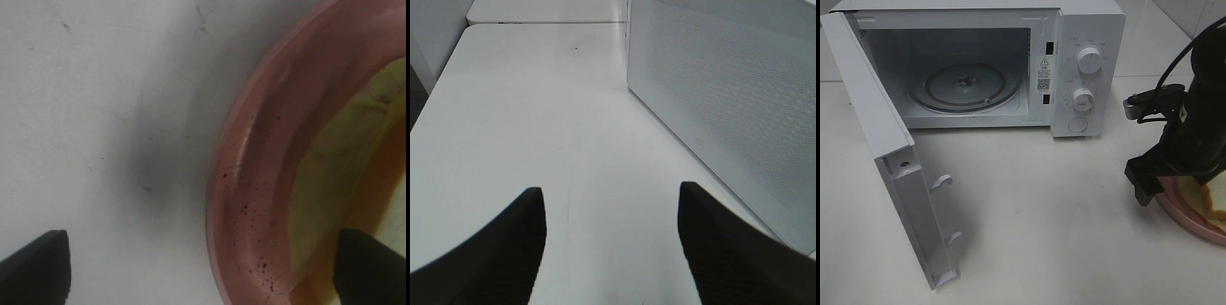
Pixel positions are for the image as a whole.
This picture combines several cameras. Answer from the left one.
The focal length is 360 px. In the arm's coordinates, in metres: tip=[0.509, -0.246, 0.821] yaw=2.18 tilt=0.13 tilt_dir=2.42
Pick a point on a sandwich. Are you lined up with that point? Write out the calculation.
Sandwich: pixel (388, 192)
Going straight down, the gripper lands at: (185, 181)
Error right in the image ≈ 0.073 m
Error up in the image ≈ 0.012 m, after correcting for the viewing angle (in raw pixels, the point is below the landing spot)
Image right, in the arm's axes = (cos(yaw), sin(yaw)) = (cos(2.18), sin(2.18)) = (-0.572, 0.820)
Image up, in the arm's axes = (-sin(yaw), cos(yaw)) = (-0.820, -0.572)
Move = error right × image right + error up × image up = 0.073 × (-0.572, 0.820) + 0.012 × (-0.820, -0.572) = (-0.052, 0.053) m
Goal = tip + move = (0.509, -0.246) + (-0.052, 0.053) = (0.457, -0.193) m
Distance to move = √((-0.052)² + 0.053²) = 0.074 m
Lined up (within 0.02 m)? 0.074 ≥ 0.02, so no
